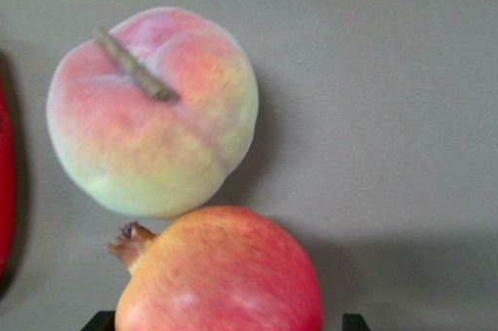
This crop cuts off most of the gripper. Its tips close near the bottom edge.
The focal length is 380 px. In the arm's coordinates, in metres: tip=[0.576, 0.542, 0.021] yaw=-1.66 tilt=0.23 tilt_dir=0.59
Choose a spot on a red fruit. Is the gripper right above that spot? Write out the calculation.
Red fruit: pixel (222, 309)
Where the gripper would land: (234, 322)
Offset right in the image ≈ 0.006 m (measured parallel to the ground, though from here the point appears left of the landing spot)
Offset up in the image ≈ 0.019 m
Image right, in the arm's axes = (cos(yaw), sin(yaw)) = (cos(-1.66), sin(-1.66)) = (-0.089, -0.996)
Image up, in the arm's axes = (-sin(yaw), cos(yaw)) = (0.996, -0.089)
Move = offset right × image right + offset up × image up = 0.006 × (-0.089, -0.996) + 0.019 × (0.996, -0.089) = (0.018, -0.008) m
New position = tip + move = (0.576, 0.542) + (0.018, -0.008) = (0.594, 0.534) m
Length of the move = √(0.018² + (-0.008)²) = 0.01970 m
Lined up (within 0.02 m)? 0.01970 < 0.02, so yes
